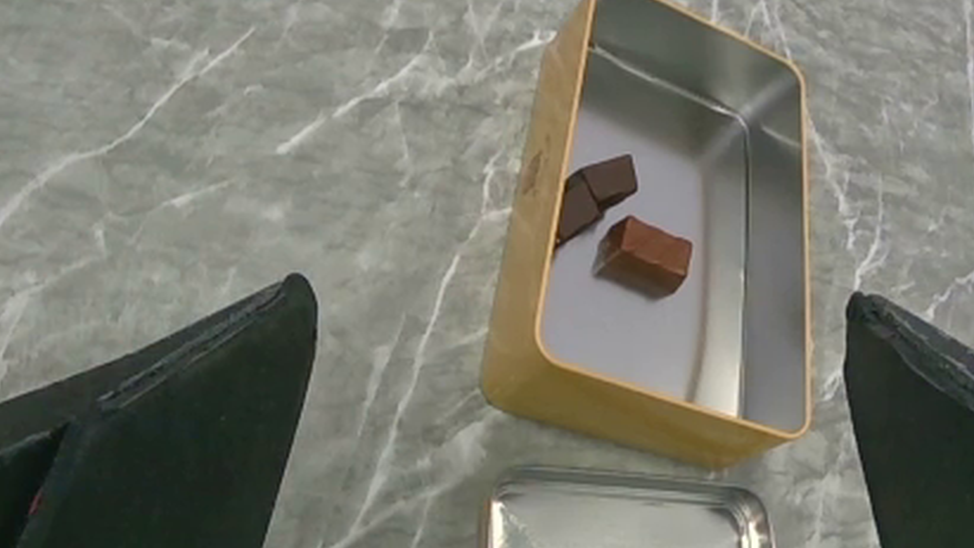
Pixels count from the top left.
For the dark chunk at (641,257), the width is 1.5 in.
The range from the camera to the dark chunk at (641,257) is 15.3 in.
